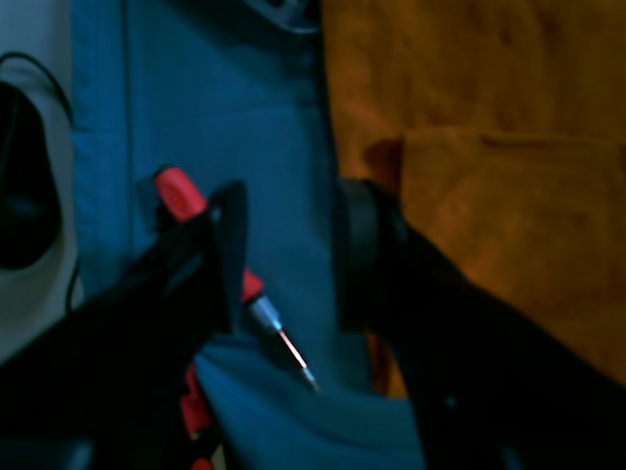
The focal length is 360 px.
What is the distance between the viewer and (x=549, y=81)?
16.0 cm

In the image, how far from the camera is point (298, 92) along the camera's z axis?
0.181 m

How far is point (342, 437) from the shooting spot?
0.187 metres

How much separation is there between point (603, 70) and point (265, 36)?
0.155 m

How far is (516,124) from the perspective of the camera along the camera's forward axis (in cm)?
16.3

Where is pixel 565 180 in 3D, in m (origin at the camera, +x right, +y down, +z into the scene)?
(0.112, -0.024, 0.160)

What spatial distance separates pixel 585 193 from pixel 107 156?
23.7cm

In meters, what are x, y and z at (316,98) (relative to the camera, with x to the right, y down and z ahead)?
(0.002, -0.069, 0.180)

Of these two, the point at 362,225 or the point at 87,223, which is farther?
the point at 87,223

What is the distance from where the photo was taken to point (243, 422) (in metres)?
0.189

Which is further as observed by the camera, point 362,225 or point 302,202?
point 302,202

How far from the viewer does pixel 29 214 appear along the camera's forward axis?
19.7 centimetres

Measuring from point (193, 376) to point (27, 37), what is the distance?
0.748 feet

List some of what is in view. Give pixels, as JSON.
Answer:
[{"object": "red-handled screwdriver", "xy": [253, 286]}]

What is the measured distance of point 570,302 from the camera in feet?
0.535

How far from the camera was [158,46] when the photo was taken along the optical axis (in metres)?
0.194

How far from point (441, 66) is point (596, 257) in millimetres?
111

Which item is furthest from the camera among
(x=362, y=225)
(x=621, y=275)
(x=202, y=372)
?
(x=202, y=372)
